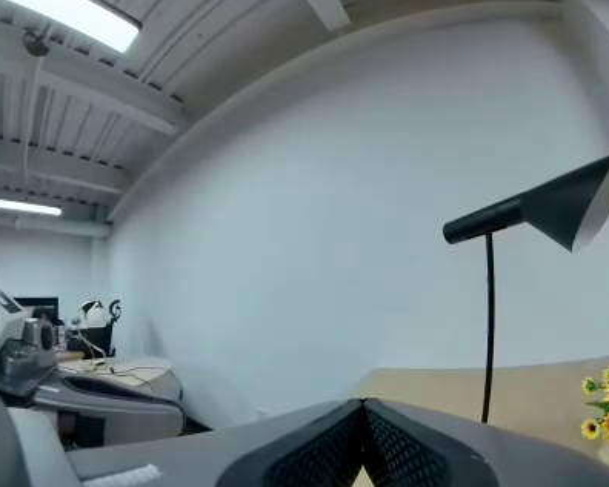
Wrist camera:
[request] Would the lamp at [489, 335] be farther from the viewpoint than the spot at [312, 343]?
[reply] no
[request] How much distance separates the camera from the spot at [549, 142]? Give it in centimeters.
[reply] approximately 58.7 cm
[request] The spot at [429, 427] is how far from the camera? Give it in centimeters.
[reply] approximately 5.6 cm
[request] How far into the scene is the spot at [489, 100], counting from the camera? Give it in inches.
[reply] approximately 29.7 in
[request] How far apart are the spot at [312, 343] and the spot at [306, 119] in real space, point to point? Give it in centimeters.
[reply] approximately 122.5 cm
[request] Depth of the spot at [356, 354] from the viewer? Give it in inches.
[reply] approximately 36.1 in
